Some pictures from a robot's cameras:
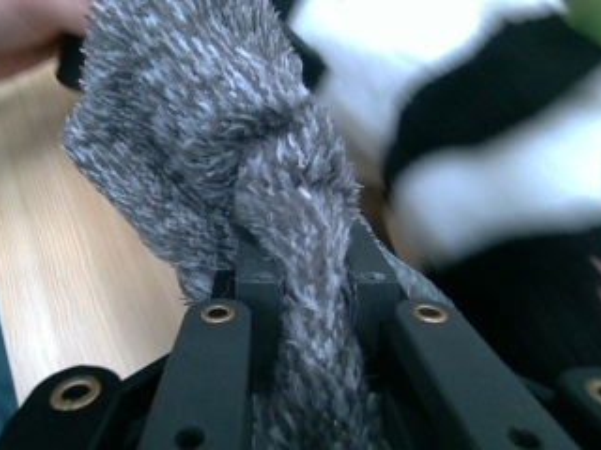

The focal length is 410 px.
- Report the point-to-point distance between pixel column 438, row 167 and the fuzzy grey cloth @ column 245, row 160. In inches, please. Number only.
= 3.7
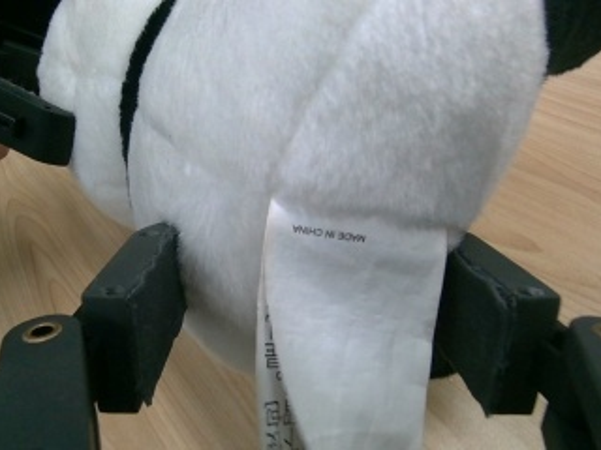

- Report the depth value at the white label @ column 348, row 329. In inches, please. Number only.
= 3.0
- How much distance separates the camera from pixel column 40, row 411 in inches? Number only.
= 1.9
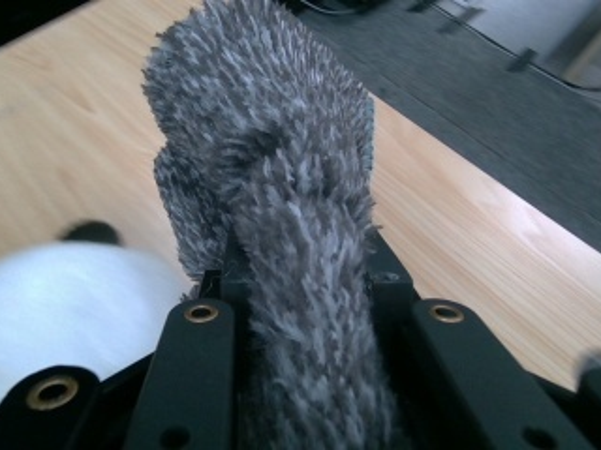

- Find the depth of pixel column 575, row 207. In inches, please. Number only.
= 44.9
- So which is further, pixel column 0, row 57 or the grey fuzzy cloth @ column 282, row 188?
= pixel column 0, row 57
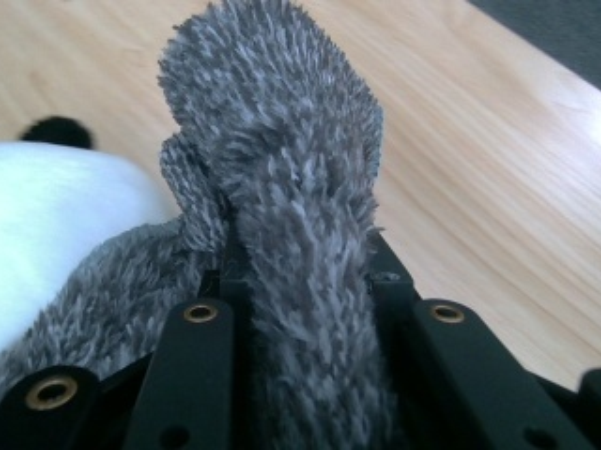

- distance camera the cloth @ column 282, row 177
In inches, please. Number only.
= 3.4
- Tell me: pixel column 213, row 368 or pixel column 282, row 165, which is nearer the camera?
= pixel column 213, row 368
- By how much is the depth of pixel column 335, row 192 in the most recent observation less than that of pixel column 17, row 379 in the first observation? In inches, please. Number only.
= 3.7
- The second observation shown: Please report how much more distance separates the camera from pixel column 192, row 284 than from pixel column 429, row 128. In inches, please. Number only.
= 1.1
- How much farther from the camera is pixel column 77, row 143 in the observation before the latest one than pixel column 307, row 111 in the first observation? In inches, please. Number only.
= 9.1
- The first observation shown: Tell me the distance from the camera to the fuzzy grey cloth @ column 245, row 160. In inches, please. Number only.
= 3.6
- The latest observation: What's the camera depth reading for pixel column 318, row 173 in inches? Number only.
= 3.5
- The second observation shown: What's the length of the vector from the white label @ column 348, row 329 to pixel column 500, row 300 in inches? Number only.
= 1.0
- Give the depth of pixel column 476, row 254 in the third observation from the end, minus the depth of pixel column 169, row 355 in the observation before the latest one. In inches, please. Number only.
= 0.9
